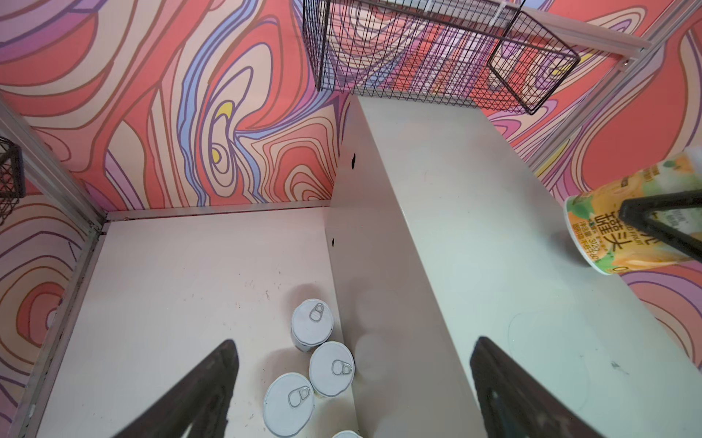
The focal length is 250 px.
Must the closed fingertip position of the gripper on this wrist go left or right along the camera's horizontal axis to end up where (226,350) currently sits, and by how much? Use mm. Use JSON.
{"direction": "left", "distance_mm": 46}

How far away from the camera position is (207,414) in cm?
8.1

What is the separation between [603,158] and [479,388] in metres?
0.867

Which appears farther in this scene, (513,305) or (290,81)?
(290,81)

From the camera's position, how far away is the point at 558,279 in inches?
8.88

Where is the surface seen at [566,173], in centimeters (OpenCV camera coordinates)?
(64.6, -11.5, 74.1)

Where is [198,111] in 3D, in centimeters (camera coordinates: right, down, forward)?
(-28.7, -18.0, 45.4)

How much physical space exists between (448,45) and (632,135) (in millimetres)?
525

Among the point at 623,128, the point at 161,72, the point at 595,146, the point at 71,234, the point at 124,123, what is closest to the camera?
the point at 161,72

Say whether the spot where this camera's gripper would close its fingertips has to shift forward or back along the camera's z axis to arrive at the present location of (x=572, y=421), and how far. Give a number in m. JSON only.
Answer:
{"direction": "back", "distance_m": 0.034}

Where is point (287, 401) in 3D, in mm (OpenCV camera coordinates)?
(-98, 260, 365)

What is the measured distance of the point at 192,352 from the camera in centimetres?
42.5

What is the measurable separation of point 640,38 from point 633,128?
0.183 m

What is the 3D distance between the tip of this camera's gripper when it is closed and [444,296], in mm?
121

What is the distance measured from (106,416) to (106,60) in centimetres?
49.4

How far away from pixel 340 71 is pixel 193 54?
0.800 feet

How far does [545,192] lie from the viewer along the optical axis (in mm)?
302

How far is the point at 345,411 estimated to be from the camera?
0.420 metres

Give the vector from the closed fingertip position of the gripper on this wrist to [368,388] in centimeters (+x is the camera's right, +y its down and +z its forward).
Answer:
(2.3, 18.5, 26.1)

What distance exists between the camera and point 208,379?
0.079 m

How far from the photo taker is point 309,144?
1.859 ft

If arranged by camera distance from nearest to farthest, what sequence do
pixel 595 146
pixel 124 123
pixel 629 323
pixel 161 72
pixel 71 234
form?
pixel 629 323, pixel 161 72, pixel 124 123, pixel 71 234, pixel 595 146

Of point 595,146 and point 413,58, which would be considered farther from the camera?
point 595,146

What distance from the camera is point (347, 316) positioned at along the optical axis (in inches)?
17.39

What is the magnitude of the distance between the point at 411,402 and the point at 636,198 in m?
0.255

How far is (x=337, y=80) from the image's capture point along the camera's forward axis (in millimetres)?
479
